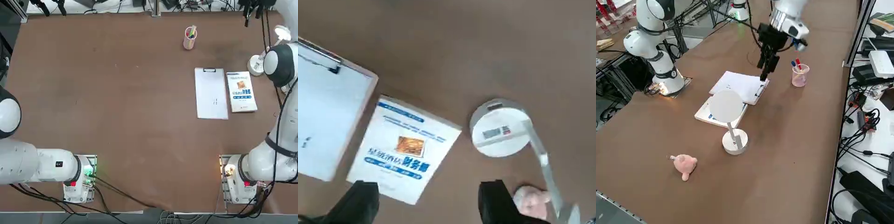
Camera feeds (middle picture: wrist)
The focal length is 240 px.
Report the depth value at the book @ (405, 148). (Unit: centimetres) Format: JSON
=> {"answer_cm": 49.1}
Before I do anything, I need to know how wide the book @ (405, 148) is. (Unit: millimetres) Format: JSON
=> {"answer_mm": 169}
